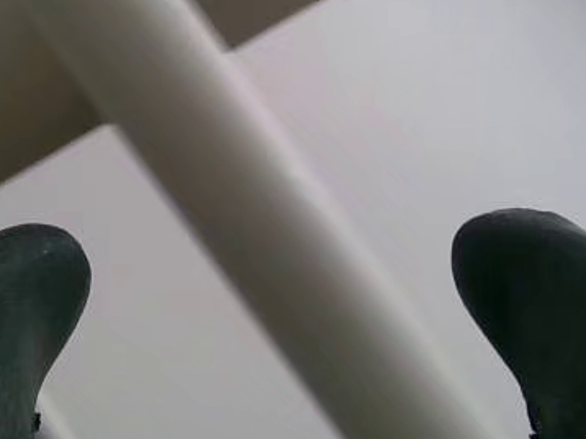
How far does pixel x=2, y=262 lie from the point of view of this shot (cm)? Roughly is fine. 7 cm
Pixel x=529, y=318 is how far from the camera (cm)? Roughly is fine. 9 cm
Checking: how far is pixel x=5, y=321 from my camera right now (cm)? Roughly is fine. 7 cm
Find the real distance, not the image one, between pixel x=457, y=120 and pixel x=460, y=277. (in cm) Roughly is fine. 75 cm
